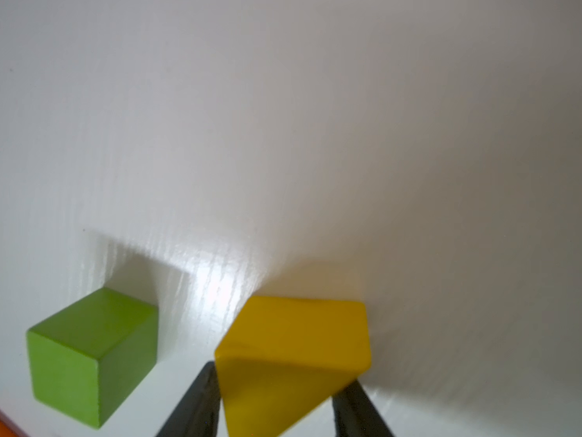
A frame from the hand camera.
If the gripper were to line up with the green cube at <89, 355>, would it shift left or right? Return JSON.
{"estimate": "left"}
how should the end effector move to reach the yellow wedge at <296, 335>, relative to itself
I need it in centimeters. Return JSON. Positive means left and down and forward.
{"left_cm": -0.7, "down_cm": -2.4, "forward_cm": -0.4}
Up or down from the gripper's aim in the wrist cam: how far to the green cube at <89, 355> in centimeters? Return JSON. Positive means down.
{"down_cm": -1.0}
